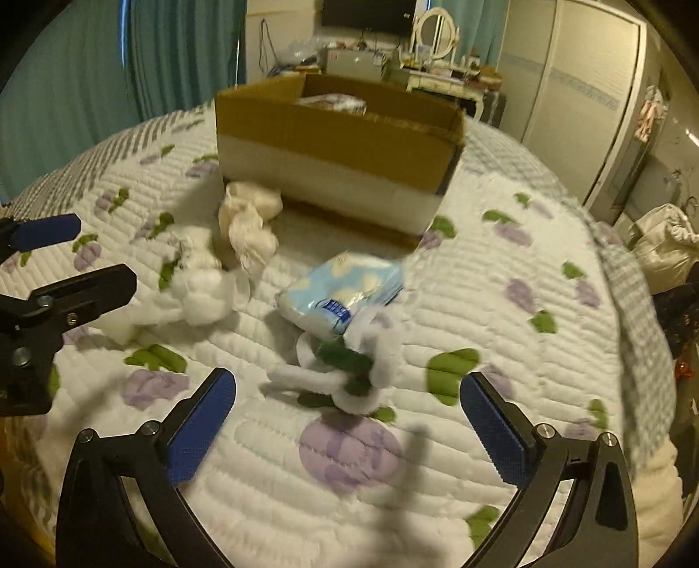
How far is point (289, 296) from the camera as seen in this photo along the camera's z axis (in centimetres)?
16.0

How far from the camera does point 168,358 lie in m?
0.148

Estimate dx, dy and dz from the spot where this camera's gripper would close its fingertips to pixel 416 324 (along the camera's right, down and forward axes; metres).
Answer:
(0.044, -0.016, 0.046)

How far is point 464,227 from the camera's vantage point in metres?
0.257

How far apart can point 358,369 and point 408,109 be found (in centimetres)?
32.3

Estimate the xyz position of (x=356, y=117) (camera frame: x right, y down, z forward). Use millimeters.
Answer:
(5, -121, 157)

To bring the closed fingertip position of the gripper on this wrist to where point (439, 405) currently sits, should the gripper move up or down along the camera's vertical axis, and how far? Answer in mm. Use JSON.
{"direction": "down", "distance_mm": 26}

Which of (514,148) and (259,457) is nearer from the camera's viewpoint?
(259,457)

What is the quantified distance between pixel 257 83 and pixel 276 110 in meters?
0.104

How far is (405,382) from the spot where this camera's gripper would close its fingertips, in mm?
38

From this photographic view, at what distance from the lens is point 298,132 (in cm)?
17.6

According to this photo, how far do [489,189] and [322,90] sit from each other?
0.268m

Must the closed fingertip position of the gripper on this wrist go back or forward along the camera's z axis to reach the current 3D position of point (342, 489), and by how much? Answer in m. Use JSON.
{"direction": "back", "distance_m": 0.030}

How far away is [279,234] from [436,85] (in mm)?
2097

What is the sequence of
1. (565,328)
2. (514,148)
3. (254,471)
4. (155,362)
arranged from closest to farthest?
(254,471)
(155,362)
(565,328)
(514,148)

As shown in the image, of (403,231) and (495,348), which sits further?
(403,231)

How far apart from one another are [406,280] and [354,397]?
0.112m

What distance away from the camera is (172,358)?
0.148 metres

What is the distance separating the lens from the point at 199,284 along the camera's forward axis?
0.151 meters

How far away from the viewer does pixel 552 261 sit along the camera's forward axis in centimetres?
23.8

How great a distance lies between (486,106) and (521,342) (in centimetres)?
247.5

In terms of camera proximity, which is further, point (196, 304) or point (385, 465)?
point (196, 304)

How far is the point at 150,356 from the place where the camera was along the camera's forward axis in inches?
5.71

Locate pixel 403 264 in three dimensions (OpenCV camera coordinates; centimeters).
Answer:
(4.5, -2.3, 21.9)

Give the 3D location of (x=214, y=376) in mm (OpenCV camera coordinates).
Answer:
(-53, 33, 95)

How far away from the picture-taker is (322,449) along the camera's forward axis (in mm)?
108

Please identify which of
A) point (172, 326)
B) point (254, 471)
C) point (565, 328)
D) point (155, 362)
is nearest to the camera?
point (254, 471)
